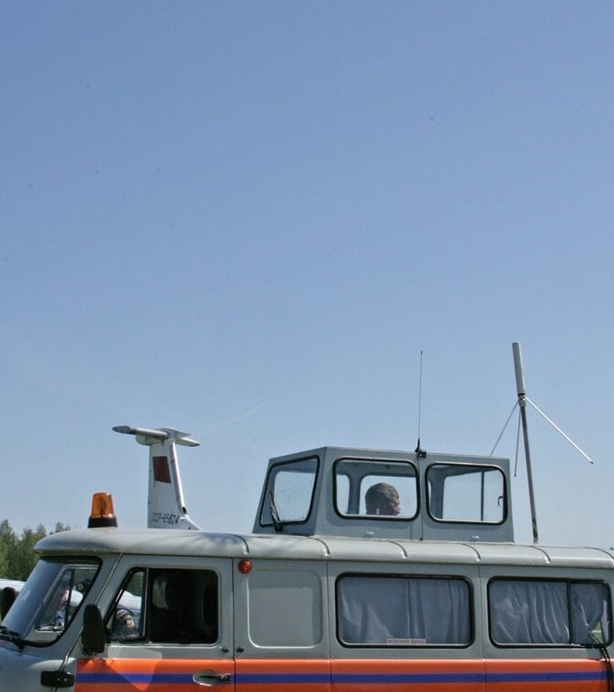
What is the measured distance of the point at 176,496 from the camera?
21066 mm

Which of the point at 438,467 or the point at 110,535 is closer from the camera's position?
the point at 110,535

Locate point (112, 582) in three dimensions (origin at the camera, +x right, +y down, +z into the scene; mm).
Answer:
(-1341, 1632, 7982)

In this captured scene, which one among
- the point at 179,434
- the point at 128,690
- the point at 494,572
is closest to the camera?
the point at 128,690

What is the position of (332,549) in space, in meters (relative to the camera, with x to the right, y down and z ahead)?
(0.19, 1.53, 8.75)

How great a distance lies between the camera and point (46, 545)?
8.52 meters

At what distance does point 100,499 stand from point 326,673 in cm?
270

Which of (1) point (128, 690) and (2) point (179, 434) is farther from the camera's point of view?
(2) point (179, 434)

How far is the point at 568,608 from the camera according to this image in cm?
953

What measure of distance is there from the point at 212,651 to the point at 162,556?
76 cm

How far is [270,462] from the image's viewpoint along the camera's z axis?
1052 cm

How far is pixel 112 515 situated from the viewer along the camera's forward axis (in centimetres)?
988

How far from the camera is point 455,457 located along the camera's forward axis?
10170mm

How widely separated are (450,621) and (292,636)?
1.37 metres

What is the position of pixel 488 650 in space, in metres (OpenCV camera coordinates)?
(1.41, 2.36, 9.03)

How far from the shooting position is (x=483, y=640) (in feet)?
29.7

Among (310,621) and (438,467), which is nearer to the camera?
(310,621)

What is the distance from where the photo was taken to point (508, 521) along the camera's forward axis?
402 inches

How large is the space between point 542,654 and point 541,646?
0.08m

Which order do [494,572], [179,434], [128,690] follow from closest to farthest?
[128,690], [494,572], [179,434]

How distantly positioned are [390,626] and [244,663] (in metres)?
1.26

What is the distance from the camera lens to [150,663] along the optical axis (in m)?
7.92

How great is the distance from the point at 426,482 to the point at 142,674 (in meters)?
3.20
